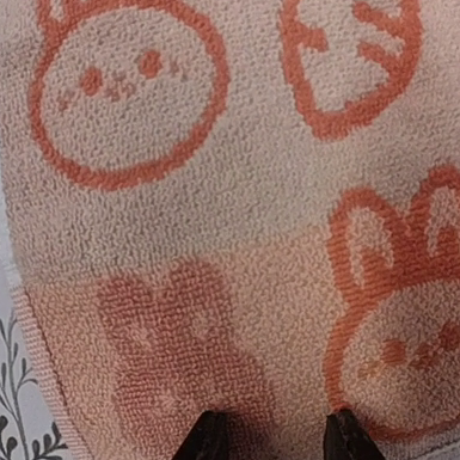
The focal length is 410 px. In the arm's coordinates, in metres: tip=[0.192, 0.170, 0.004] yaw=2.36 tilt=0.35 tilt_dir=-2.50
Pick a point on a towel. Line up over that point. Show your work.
Towel: pixel (307, 176)
Where the gripper would land: (276, 426)
Offset right in the picture ≈ 0.008 m
Offset up in the picture ≈ 0.061 m
Picture right, in the arm's axes = (cos(yaw), sin(yaw)) = (cos(2.36), sin(2.36)) = (-0.710, 0.704)
Picture up, in the arm's axes = (-sin(yaw), cos(yaw)) = (-0.704, -0.710)
Move = offset right × picture right + offset up × picture up = 0.008 × (-0.710, 0.704) + 0.061 × (-0.704, -0.710) = (-0.049, -0.038) m
Target = tip + move = (0.192, 0.170) + (-0.049, -0.038) = (0.143, 0.132) m
Distance to move = √((-0.049)² + (-0.038)²) = 0.062 m
Lined up already (within 0.02 m)? 0.062 ≥ 0.02, so no
